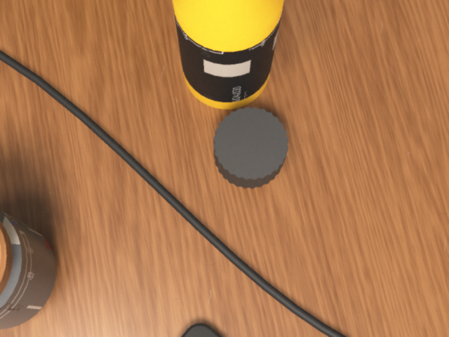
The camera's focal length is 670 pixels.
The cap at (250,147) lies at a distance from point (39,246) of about 14.7 centimetres.
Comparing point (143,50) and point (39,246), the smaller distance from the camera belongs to point (39,246).
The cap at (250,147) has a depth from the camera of 44.4 centimetres.
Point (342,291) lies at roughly 45.2 centimetres from the camera.
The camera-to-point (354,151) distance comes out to 47.4 centimetres.
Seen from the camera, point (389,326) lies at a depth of 44.7 centimetres.
